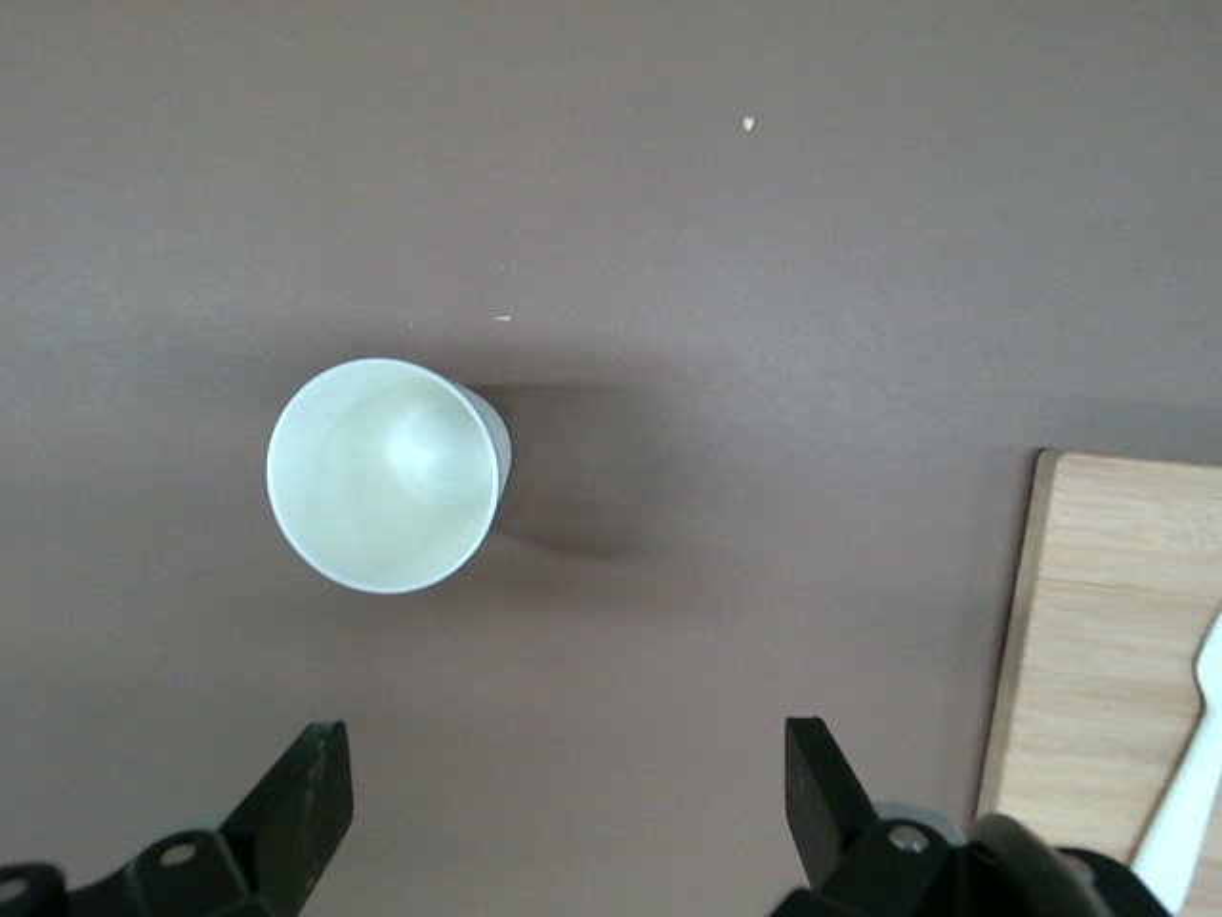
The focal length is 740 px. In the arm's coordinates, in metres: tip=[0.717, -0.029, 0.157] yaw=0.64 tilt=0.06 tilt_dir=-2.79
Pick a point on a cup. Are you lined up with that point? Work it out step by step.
Cup: at (388, 457)
Where the gripper would land: (609, 563)
Gap right in the image ≈ -0.093 m
Gap up in the image ≈ 0.048 m
Image right, in the arm's axes = (cos(yaw), sin(yaw)) = (cos(0.64), sin(0.64)) = (0.802, 0.597)
Image up, in the arm's axes = (-sin(yaw), cos(yaw)) = (-0.597, 0.802)
Move = gap right × image right + gap up × image up = -0.093 × (0.802, 0.597) + 0.048 × (-0.597, 0.802) = (-0.103, -0.017) m
New position = tip + move = (0.717, -0.029) + (-0.103, -0.017) = (0.614, -0.046) m
Length of the move = √((-0.103)² + (-0.017)²) = 0.104 m
Lined up (within 0.02 m)? 0.104 ≥ 0.02, so no
